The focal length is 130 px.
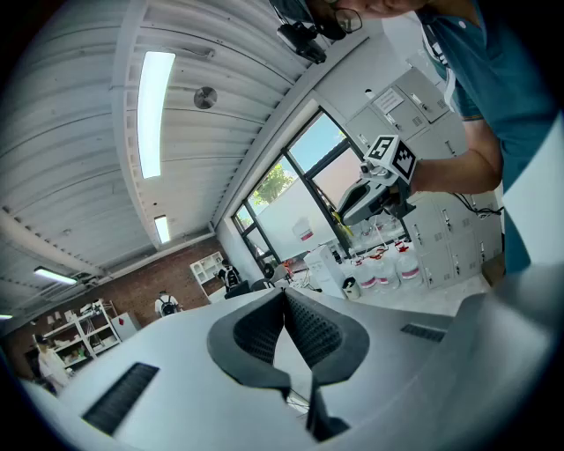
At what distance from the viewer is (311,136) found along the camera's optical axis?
227.8cm

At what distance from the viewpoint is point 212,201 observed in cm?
365.9

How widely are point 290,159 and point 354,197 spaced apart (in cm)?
263.2

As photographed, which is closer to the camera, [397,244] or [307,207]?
[397,244]

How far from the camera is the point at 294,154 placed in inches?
102.60

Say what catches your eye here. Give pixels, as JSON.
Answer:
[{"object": "tall window", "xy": [304, 166]}, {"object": "black-and-white marker cube", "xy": [391, 155]}]

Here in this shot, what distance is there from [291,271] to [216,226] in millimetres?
3365

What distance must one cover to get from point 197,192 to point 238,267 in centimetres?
318.6

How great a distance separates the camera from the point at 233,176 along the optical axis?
3.198 metres

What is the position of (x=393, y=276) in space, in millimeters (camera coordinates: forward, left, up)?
(1514, -1558, -754)

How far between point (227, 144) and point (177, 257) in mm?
4256

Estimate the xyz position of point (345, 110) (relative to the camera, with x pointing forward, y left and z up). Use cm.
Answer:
(149.1, -89.8, 164.8)

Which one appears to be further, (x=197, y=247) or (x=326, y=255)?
(x=197, y=247)

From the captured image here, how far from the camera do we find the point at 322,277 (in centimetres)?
218.0

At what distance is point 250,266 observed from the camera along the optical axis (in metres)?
4.370

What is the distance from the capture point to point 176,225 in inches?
135.21

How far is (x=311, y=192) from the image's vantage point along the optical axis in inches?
100.07

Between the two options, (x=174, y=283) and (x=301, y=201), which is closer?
(x=301, y=201)
